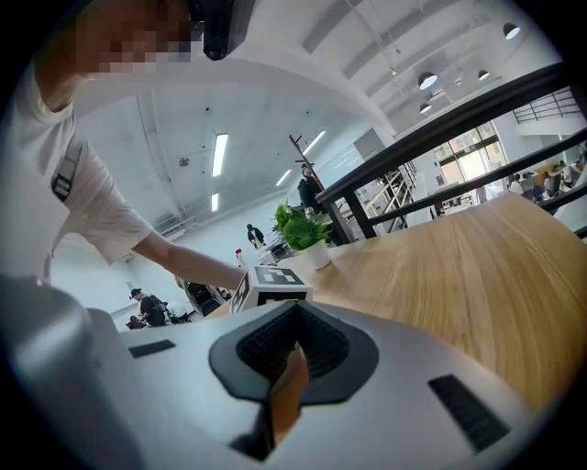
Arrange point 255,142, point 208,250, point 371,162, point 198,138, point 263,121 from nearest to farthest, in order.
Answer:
1. point 371,162
2. point 198,138
3. point 263,121
4. point 255,142
5. point 208,250

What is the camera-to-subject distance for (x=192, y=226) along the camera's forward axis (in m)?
4.706

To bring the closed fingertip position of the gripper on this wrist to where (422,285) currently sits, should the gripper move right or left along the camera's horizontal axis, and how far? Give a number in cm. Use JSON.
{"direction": "right", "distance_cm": 23.5}

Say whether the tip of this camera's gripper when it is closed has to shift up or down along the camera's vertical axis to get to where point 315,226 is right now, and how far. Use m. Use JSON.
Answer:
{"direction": "up", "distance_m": 0.084}

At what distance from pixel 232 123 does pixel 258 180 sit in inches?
149.56

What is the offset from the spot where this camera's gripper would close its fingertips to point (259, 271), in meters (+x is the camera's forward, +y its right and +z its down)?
(0.070, -0.042, -0.005)

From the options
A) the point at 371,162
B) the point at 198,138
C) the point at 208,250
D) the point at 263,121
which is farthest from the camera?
the point at 208,250

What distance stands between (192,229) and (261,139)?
172.38 inches

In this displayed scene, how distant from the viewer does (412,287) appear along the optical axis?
0.671 ft

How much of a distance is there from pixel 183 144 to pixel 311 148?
466.4cm

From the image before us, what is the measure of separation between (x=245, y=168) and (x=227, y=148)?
5.193 ft

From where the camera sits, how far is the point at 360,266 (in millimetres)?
375

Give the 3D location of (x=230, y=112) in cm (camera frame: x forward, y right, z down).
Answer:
(226.1, -142.1, -263.9)

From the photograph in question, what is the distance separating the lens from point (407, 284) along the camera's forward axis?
0.720ft

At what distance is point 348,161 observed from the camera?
4.708 meters

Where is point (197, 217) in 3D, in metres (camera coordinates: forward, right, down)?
(4.911, -3.994, -0.708)

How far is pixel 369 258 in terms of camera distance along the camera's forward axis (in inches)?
15.20

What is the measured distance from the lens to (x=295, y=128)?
4.098 m

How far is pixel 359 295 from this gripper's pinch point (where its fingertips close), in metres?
0.240

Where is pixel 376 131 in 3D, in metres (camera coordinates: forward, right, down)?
(3.590, 2.634, -3.392)

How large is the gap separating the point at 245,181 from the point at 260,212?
162.7 centimetres

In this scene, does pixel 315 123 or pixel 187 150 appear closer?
pixel 187 150

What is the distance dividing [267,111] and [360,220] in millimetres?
3866

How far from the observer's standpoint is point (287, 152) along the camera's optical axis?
5.475 metres

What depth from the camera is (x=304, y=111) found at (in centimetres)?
338.4

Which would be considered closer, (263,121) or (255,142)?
(263,121)

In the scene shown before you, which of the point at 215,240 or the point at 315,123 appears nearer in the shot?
the point at 315,123
